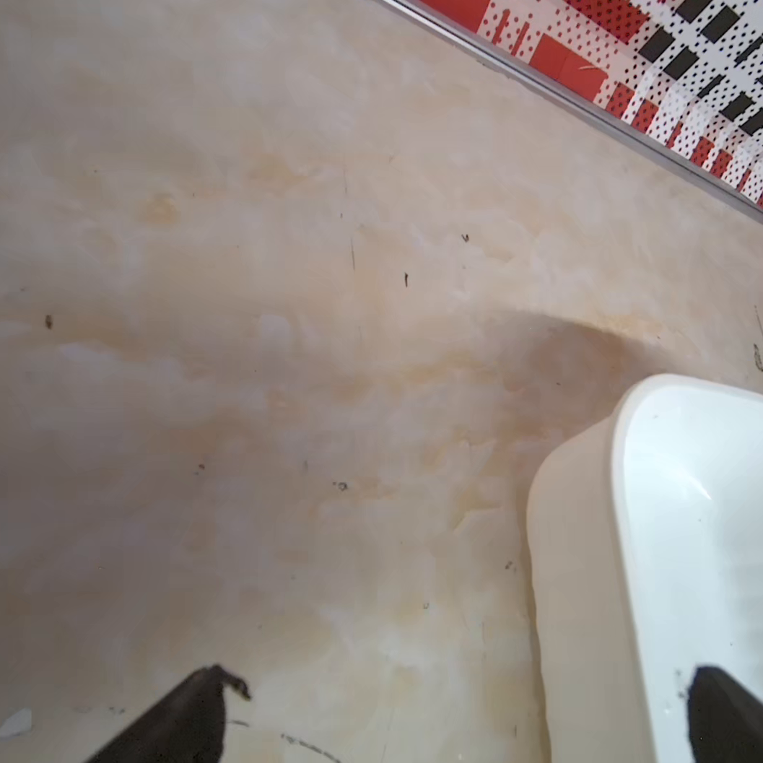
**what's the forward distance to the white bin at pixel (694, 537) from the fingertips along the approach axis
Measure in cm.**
~14.7 cm

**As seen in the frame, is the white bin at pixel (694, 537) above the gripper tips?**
yes

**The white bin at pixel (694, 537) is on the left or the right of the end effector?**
right

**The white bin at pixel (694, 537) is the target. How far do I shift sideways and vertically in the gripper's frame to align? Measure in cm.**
right 13.5 cm, down 8.5 cm

